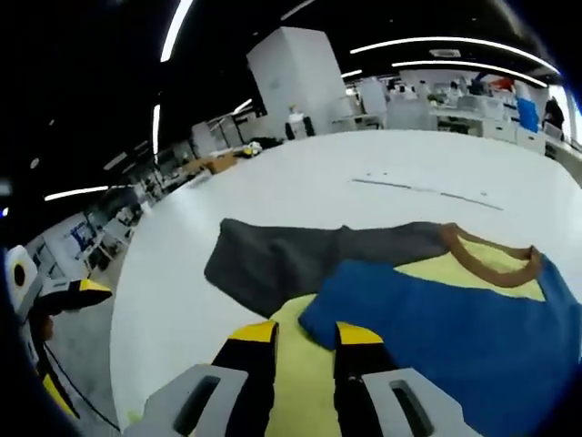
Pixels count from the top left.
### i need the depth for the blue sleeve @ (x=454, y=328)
Roughly 97 mm.

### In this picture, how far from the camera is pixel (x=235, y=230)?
It's roughly 282 mm from the lens.

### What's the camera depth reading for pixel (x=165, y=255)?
About 356 mm from the camera.

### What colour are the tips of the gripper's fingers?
Yellow

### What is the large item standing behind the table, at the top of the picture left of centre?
A white square pillar

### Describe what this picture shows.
A gripper with two fingers is held over a multicoloured long-sleeved top lying on a white table, with a busy office or workshop in the background.

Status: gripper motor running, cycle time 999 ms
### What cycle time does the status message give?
The status message gives a cycle time of 999 ms.

